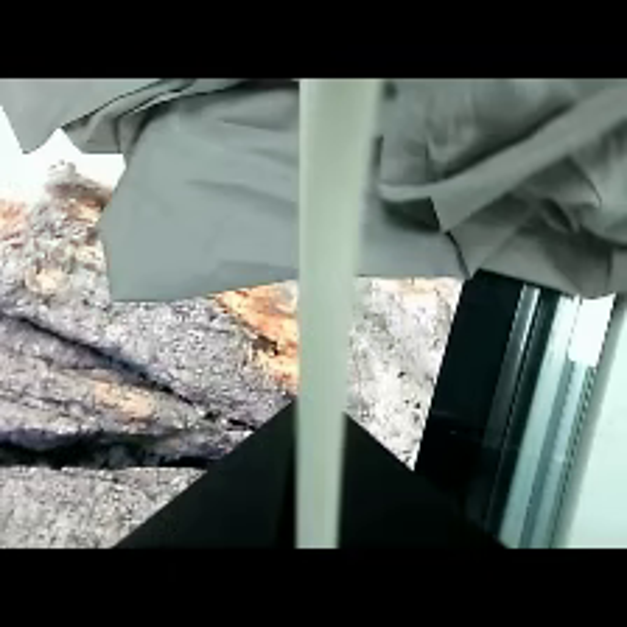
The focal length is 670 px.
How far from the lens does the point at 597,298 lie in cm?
45.0

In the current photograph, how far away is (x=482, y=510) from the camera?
459 mm

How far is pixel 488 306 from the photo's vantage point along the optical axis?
0.455 meters

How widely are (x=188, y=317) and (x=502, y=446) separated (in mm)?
230

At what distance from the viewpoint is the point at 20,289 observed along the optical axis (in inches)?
15.96

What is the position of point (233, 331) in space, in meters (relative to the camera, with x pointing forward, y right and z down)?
(0.415, -0.037, 0.005)

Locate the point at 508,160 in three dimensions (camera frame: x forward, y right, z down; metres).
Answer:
(0.370, 0.118, -0.090)

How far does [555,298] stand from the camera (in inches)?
18.20

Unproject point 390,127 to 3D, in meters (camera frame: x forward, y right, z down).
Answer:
(0.394, 0.057, -0.115)

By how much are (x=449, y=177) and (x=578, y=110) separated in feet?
0.246

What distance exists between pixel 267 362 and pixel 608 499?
0.250 m

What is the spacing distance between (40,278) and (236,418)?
146 millimetres

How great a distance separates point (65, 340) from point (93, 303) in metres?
0.028

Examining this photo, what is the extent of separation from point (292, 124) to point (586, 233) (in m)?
0.207

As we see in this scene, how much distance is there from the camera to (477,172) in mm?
374

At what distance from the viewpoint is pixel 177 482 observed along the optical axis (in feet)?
1.307

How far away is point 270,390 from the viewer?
41.4 cm

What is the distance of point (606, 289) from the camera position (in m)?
0.447
